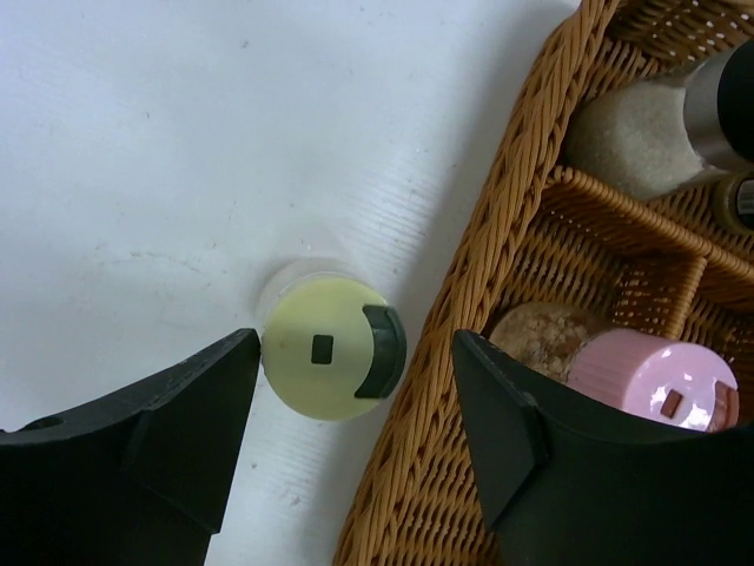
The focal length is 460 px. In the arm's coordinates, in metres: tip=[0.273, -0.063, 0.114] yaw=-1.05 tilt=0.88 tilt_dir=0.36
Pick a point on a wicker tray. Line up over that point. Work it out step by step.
Wicker tray: pixel (550, 235)
Going straight down, the gripper lands at: (353, 340)
Offset right in the picture ≈ 0.128 m
Offset up in the picture ≈ 0.045 m
Picture right, in the arm's axes = (cos(yaw), sin(yaw)) = (cos(-1.05), sin(-1.05)) = (0.498, -0.867)
Picture up, in the arm's axes = (-sin(yaw), cos(yaw)) = (0.867, 0.498)
Move = offset right × picture right + offset up × picture up = 0.128 × (0.498, -0.867) + 0.045 × (0.867, 0.498) = (0.103, -0.089) m
New position = tip + move = (0.273, -0.063) + (0.103, -0.089) = (0.376, -0.152) m
Length of the move = √(0.103² + (-0.089)²) = 0.136 m
Lined up to begin with (within 0.02 m)? 0.136 ≥ 0.02, so no
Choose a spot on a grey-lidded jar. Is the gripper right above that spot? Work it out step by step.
Grey-lidded jar: pixel (674, 130)
Going straight down, the gripper lands at: (353, 340)
Offset right in the picture ≈ 0.144 m
Offset up in the picture ≈ 0.084 m
Picture right, in the arm's axes = (cos(yaw), sin(yaw)) = (cos(-1.05), sin(-1.05)) = (0.498, -0.867)
Picture up, in the arm's axes = (-sin(yaw), cos(yaw)) = (0.867, 0.498)
Move = offset right × picture right + offset up × picture up = 0.144 × (0.498, -0.867) + 0.084 × (0.867, 0.498) = (0.145, -0.083) m
New position = tip + move = (0.273, -0.063) + (0.145, -0.083) = (0.418, -0.146) m
Length of the move = √(0.145² + (-0.083)²) = 0.167 m
Lined up (within 0.02 m)? 0.167 ≥ 0.02, so no
